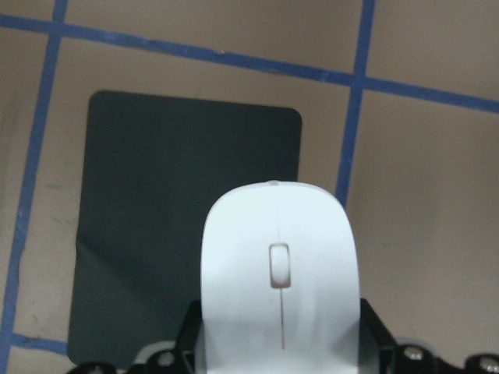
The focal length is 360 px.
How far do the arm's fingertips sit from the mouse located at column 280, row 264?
3.9 centimetres
